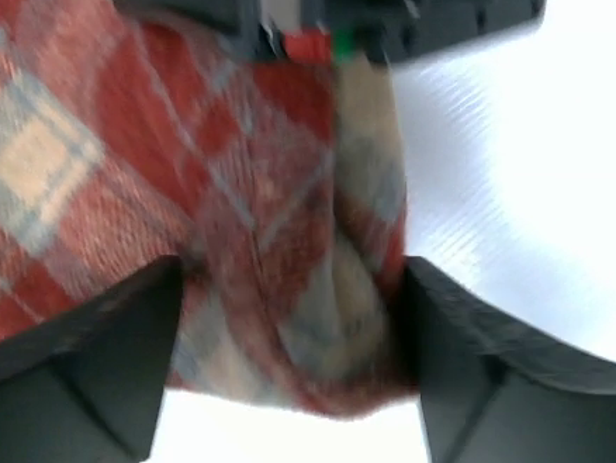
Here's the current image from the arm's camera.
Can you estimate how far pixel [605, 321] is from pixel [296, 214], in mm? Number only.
153
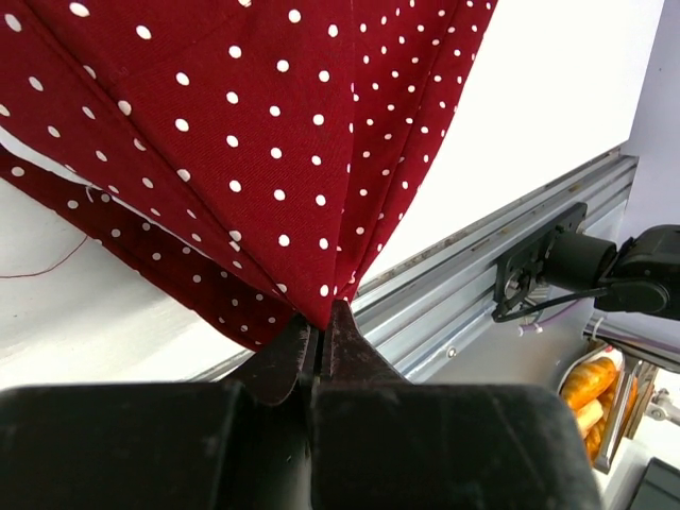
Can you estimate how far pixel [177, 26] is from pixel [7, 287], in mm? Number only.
100
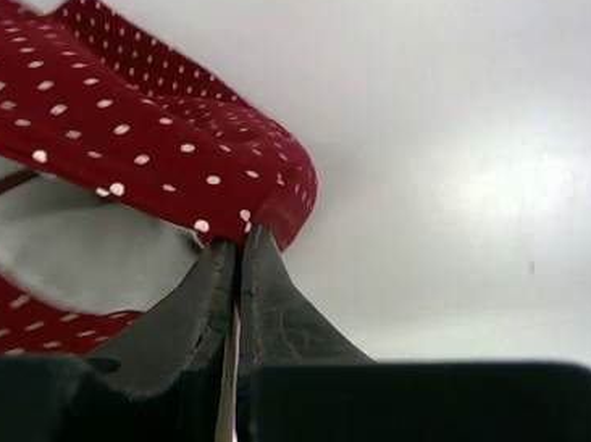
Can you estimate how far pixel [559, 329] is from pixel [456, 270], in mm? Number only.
65
